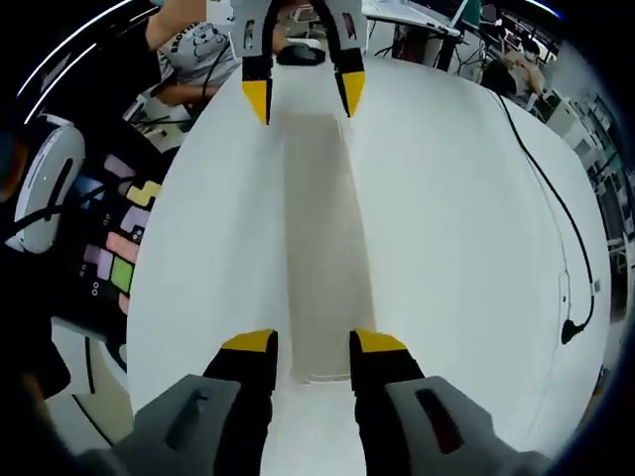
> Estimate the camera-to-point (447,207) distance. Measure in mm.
179
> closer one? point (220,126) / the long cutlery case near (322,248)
long cutlery case near (322,248)
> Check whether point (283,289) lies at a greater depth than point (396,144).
no
